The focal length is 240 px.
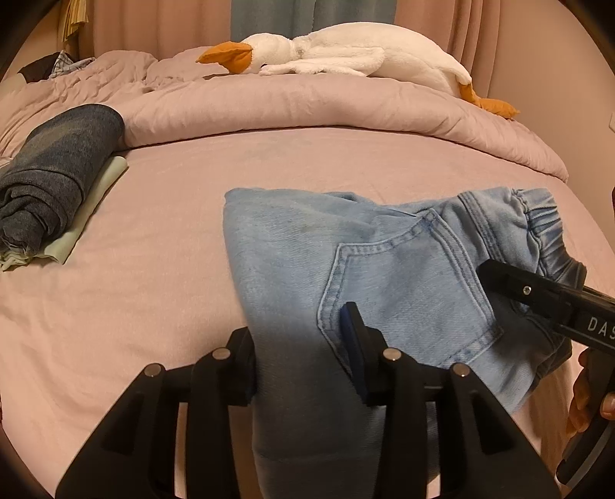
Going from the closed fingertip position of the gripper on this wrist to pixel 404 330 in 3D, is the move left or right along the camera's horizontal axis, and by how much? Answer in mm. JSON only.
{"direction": "right", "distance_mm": 48}

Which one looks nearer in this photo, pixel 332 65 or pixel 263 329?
pixel 263 329

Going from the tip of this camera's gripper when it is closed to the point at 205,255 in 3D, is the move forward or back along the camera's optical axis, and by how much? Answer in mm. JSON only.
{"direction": "forward", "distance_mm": 32}

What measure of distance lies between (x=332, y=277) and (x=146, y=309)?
12.4 cm

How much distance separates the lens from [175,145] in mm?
282

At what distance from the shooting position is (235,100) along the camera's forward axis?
0.271 metres

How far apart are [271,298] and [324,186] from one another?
15.2 cm

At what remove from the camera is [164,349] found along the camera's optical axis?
0.373 feet

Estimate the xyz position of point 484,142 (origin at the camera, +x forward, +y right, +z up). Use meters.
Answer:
(0.345, 0.360, 0.223)

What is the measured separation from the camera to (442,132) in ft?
1.118

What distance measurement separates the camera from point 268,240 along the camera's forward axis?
4.67 inches

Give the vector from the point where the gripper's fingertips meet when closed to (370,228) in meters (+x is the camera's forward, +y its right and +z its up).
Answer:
(0.005, 0.037, 0.048)

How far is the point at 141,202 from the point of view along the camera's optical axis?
0.656 ft

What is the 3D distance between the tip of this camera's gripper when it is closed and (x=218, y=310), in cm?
5.5

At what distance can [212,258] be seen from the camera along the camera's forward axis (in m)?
0.161

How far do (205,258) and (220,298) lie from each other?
0.038 metres

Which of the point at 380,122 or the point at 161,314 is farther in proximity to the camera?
the point at 380,122

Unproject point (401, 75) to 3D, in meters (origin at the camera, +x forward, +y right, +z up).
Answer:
(0.411, 0.221, 0.413)

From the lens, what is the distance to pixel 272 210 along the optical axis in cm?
12.9

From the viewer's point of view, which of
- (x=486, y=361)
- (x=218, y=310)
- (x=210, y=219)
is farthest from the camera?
(x=210, y=219)

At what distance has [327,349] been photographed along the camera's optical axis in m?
0.097

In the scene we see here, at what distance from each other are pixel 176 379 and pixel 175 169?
10.03 inches

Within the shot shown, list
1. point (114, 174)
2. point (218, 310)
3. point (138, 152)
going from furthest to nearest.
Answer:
point (138, 152) > point (114, 174) > point (218, 310)

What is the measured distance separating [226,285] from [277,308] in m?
0.062

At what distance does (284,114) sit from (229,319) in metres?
0.284

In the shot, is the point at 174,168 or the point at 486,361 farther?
the point at 174,168

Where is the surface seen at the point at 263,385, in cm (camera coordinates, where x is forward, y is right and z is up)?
(8.1, -1.7, -5.2)
